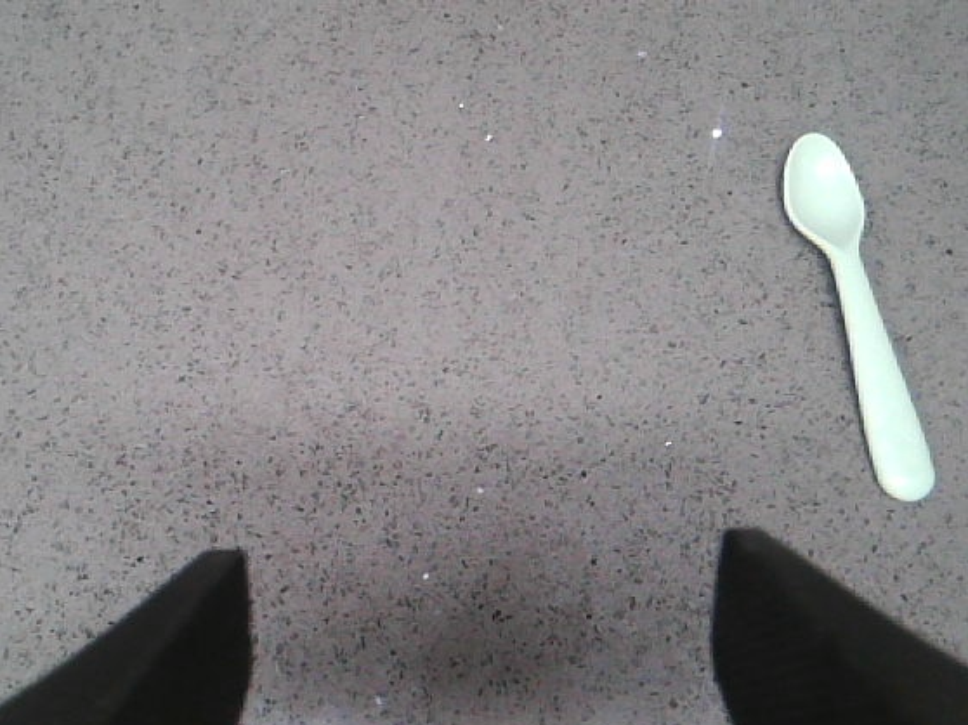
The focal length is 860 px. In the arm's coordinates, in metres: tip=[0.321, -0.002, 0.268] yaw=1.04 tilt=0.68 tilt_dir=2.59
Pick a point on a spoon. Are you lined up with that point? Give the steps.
Spoon: at (823, 200)
Where the gripper would land if lowered vertically: (456, 627)
Error right in the picture ≈ 0.154 m
Error up in the picture ≈ 0.176 m
Picture right, in the arm's axes = (cos(yaw), sin(yaw)) = (cos(1.04), sin(1.04)) = (0.506, 0.862)
Picture up, in the arm's axes = (-sin(yaw), cos(yaw)) = (-0.862, 0.506)
Move = error right × picture right + error up × picture up = 0.154 × (0.506, 0.862) + 0.176 × (-0.862, 0.506) = (-0.074, 0.222) m
New position = tip + move = (0.321, -0.002) + (-0.074, 0.222) = (0.247, 0.220) m
Length of the move = √((-0.074)² + 0.222²) = 0.234 m
Lined up (within 0.02 m)? 0.234 ≥ 0.02, so no
